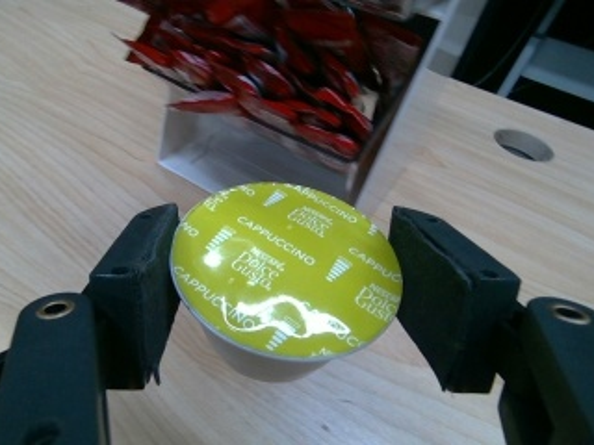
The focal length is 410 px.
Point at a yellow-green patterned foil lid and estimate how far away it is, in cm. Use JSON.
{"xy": [286, 271], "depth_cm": 8.4}
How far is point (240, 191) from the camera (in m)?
0.10
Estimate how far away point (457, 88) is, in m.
0.42
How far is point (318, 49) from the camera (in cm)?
16.8
